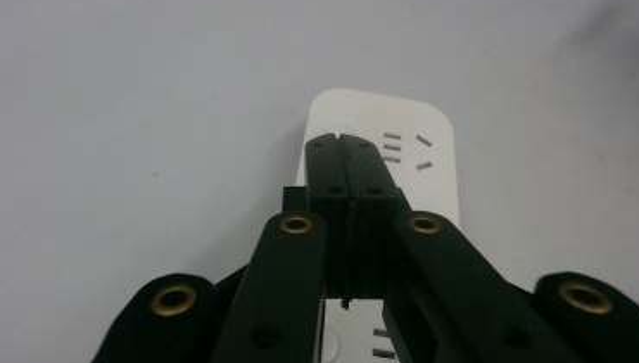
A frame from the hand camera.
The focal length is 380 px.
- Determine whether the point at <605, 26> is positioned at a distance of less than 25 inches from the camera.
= Yes.
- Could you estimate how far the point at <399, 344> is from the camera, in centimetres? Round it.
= 8
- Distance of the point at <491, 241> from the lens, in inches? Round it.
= 7
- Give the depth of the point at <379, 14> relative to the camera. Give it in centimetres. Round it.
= 27
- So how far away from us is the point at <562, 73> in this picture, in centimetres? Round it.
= 25
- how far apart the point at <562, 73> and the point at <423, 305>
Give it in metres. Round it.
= 0.25
